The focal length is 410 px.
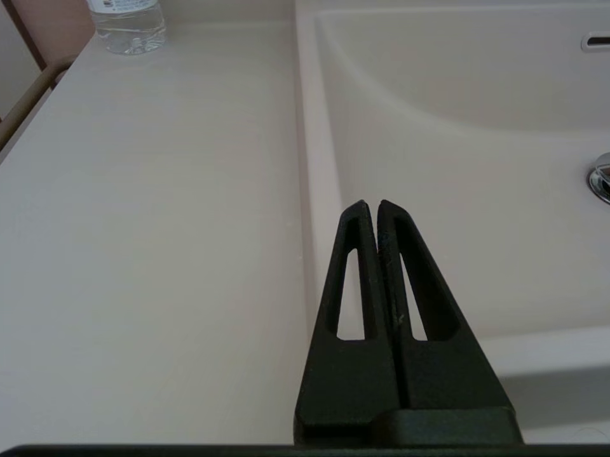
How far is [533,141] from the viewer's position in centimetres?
40.3

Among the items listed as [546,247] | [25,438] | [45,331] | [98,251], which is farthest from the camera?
[546,247]

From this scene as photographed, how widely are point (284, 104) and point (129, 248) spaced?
0.186 m

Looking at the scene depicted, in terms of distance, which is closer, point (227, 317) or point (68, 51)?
point (227, 317)

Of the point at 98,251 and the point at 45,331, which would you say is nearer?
the point at 45,331

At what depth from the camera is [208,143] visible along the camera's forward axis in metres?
0.335

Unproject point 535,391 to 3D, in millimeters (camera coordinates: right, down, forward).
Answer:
(85, 60, 143)

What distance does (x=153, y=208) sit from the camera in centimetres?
28.7

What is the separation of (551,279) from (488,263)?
46 mm

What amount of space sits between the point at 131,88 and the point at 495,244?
355 mm

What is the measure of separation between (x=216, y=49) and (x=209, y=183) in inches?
8.68

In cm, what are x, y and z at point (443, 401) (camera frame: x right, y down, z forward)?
(2.4, 3.0, 6.8)

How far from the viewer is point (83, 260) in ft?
0.853

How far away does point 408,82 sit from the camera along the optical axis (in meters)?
0.394

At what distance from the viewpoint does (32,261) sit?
0.262m

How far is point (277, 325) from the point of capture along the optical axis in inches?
8.72

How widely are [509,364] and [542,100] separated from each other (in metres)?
0.354

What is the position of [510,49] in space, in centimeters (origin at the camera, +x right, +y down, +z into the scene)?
(19.4, -16.9, 37.3)

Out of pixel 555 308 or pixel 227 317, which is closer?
pixel 227 317

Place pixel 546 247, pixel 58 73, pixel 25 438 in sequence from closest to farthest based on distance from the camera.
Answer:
1. pixel 25 438
2. pixel 546 247
3. pixel 58 73

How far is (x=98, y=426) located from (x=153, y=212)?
138mm

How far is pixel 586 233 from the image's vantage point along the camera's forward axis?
31.7cm

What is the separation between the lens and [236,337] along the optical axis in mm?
218
